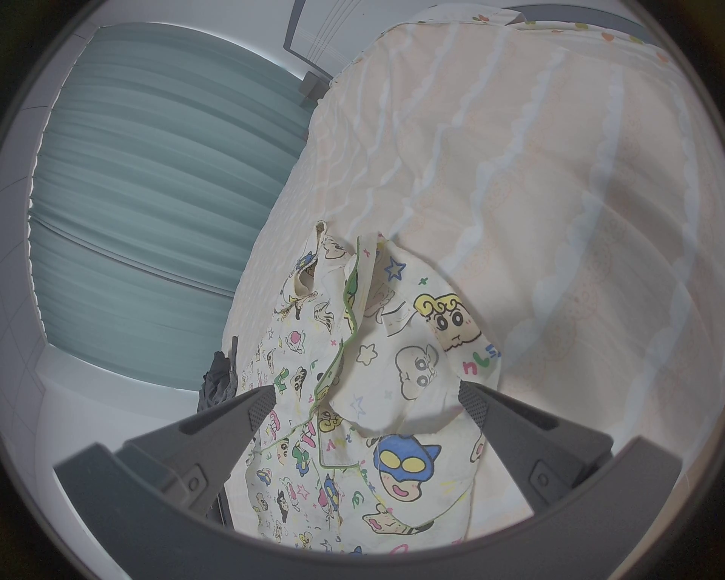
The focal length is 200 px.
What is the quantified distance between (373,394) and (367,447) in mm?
42

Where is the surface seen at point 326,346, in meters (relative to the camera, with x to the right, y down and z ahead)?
(-0.040, 0.063, 0.212)

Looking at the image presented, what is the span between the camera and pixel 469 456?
0.240ft

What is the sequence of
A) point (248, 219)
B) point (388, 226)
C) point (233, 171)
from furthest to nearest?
point (248, 219), point (233, 171), point (388, 226)

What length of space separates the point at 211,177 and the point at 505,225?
1615 millimetres

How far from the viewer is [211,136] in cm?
85.7

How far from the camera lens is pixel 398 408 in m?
0.122

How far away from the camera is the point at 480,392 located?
69 millimetres

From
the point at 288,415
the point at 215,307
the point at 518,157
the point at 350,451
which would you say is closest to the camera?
the point at 518,157

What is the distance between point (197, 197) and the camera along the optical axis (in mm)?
1024

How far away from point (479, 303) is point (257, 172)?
61.17 inches

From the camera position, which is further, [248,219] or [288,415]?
[248,219]

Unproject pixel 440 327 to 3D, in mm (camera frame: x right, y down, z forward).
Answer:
(50, 25, 120)

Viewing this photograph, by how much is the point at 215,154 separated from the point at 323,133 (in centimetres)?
111.2

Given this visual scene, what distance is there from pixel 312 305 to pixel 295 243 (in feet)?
0.796

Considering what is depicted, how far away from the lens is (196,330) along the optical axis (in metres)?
1.516

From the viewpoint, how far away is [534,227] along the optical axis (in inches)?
3.65

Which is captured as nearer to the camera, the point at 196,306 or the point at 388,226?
the point at 388,226

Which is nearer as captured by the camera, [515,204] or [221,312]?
[515,204]

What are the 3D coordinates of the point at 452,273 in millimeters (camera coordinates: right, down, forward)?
(69, -12, 141)

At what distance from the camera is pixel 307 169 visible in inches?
25.24

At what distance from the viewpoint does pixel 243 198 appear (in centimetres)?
119.4

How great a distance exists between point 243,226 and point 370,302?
1.530m
